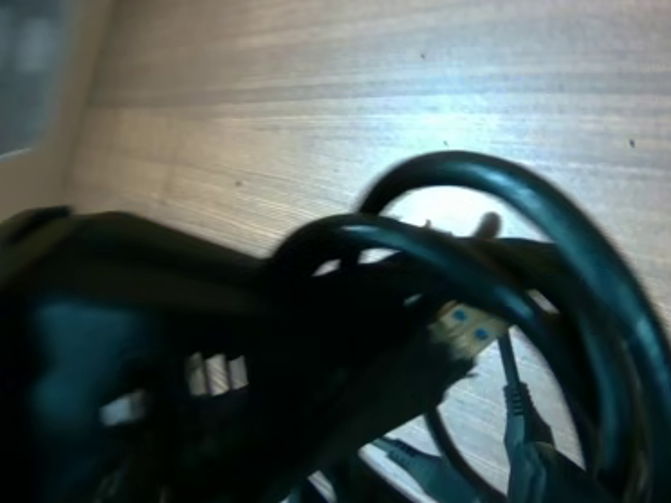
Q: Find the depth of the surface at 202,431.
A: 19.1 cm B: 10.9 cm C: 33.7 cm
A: B
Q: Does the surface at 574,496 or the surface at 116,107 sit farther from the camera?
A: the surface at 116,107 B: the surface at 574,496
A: A
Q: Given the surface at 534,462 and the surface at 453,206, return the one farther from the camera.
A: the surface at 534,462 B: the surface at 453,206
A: B
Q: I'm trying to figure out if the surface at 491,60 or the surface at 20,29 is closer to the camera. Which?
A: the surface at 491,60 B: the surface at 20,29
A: B
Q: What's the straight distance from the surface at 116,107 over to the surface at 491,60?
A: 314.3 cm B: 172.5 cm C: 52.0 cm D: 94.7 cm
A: C
